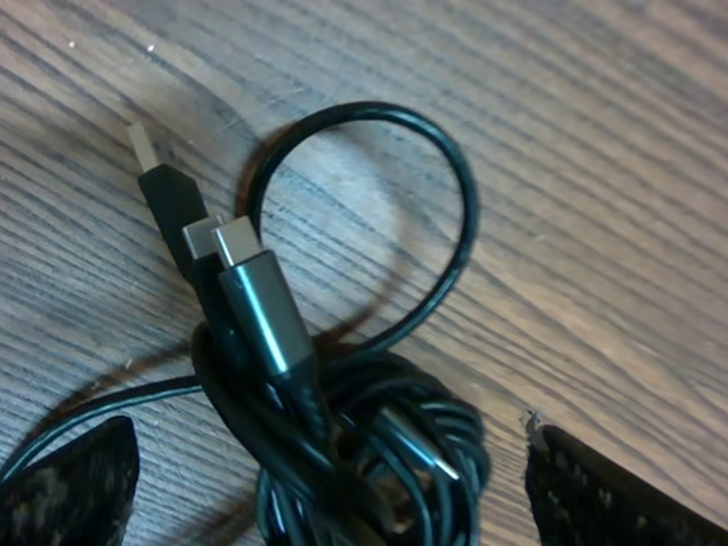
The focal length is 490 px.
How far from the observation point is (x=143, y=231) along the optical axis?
0.444ft

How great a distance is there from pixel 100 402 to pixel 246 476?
0.163 feet

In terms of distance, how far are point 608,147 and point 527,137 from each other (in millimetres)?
34

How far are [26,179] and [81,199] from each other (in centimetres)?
1.4

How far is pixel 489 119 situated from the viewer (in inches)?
6.40

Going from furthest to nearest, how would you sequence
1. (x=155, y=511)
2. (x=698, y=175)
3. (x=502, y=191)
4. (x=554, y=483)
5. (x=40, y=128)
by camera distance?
(x=698, y=175) > (x=502, y=191) > (x=155, y=511) > (x=40, y=128) > (x=554, y=483)

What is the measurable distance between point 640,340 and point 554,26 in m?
0.119

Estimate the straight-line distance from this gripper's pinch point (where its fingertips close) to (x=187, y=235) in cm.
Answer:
5.5

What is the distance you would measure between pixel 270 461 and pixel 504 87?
0.134 m

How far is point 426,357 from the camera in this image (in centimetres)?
16.7

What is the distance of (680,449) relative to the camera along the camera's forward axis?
0.678 feet

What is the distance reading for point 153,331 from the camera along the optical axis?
0.458 ft

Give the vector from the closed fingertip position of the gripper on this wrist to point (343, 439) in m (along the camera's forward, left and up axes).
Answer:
(0.053, 0.001, -0.016)

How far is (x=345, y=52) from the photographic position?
5.74 inches

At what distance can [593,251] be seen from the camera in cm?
18.1

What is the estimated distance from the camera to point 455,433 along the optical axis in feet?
0.534

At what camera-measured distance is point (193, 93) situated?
0.135 m

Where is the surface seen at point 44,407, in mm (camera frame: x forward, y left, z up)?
(133, 90, -38)

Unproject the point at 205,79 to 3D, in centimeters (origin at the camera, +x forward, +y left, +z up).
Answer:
(13.5, 4.4, 5.4)

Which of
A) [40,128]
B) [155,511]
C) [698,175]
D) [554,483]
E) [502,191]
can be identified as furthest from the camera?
[698,175]

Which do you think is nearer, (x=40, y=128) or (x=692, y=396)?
(x=40, y=128)

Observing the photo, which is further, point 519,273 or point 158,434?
point 519,273

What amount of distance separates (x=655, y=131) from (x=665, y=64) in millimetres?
23

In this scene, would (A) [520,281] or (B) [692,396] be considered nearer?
(A) [520,281]

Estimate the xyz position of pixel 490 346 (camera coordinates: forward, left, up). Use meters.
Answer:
(0.174, -0.044, -0.026)

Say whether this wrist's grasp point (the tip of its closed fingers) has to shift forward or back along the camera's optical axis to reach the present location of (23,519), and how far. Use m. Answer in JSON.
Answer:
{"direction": "back", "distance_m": 0.034}

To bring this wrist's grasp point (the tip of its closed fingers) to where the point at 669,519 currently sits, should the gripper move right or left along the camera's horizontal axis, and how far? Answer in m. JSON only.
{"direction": "right", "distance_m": 0.044}
